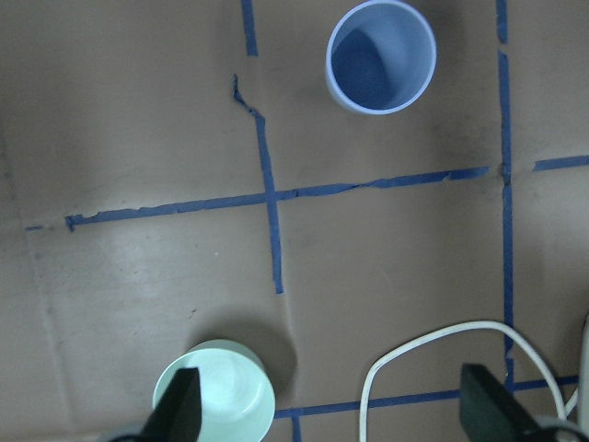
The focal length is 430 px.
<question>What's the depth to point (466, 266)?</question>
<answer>438 mm</answer>
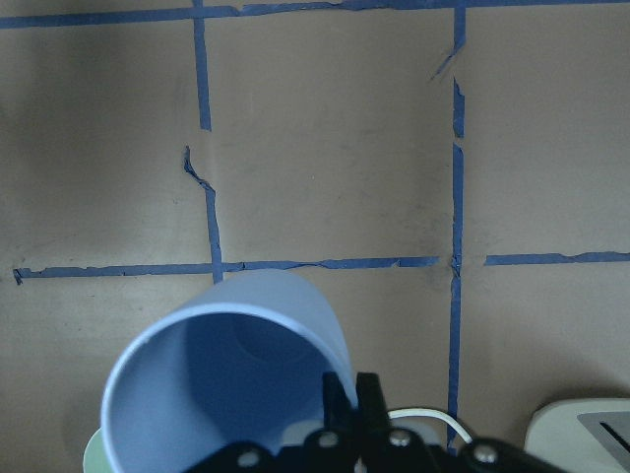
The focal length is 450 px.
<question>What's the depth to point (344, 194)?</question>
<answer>435 mm</answer>
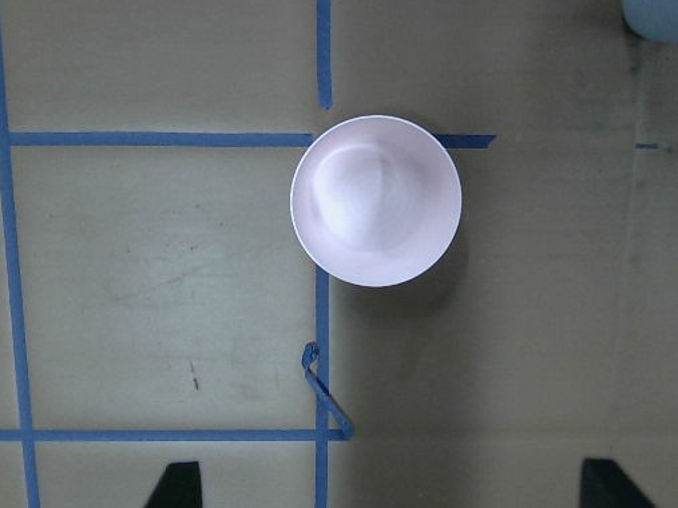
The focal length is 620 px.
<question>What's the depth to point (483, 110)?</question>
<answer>457 mm</answer>
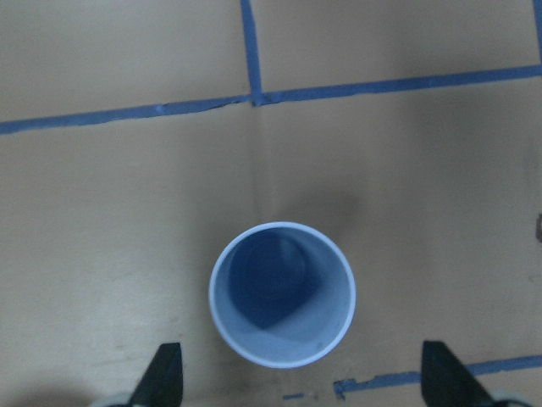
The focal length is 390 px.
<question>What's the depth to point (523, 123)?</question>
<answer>320 mm</answer>
